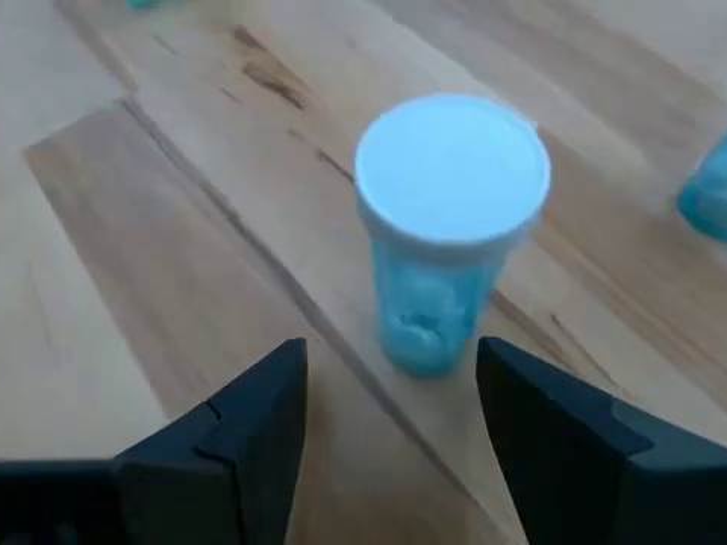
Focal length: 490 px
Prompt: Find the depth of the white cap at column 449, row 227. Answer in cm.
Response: 6.1

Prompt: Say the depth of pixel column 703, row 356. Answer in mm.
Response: 117

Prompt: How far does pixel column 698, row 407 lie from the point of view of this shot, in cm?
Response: 11.1

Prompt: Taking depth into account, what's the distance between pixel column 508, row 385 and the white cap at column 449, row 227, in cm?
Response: 4.0

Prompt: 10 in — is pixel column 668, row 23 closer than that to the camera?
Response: Yep

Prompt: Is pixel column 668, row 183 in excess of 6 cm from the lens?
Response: Yep

